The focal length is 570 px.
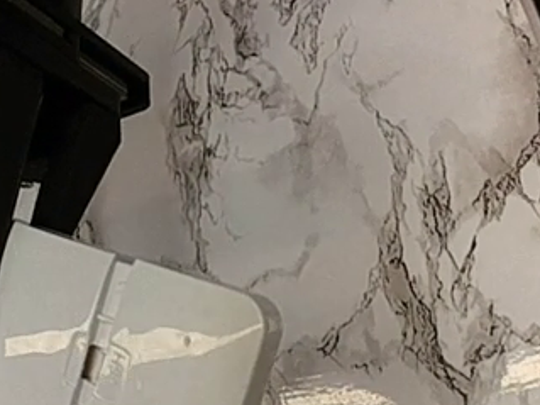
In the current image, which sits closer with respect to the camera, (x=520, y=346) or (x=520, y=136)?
(x=520, y=346)

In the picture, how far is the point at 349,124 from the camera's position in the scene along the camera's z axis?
28.7 cm

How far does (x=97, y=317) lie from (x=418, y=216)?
167mm

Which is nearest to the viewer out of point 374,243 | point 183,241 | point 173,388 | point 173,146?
point 173,388

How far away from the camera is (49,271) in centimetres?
13.5

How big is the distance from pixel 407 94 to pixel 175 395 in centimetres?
20.2

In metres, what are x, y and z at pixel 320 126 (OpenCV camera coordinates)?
(0.027, -0.040, 0.297)

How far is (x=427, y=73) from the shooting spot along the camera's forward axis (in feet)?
0.88

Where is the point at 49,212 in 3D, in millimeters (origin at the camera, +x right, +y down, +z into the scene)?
(-66, 3, 163)

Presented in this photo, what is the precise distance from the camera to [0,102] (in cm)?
13.6

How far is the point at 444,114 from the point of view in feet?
0.85

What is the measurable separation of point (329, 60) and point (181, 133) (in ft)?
0.35

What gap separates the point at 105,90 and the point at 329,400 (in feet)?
0.56

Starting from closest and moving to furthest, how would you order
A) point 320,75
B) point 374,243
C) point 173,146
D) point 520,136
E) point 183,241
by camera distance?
point 520,136, point 374,243, point 320,75, point 183,241, point 173,146

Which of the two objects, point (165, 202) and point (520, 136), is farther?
point (165, 202)

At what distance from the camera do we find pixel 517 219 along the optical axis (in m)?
0.23

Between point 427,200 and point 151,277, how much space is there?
6.40 inches

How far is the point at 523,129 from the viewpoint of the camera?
0.771ft

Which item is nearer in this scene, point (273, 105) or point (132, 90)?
point (132, 90)

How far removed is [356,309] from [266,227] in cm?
6.8

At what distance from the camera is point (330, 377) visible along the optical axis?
0.26m

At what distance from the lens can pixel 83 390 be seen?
0.408 feet

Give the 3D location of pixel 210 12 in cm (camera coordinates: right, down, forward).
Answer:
(-3.9, -12.8, 37.1)
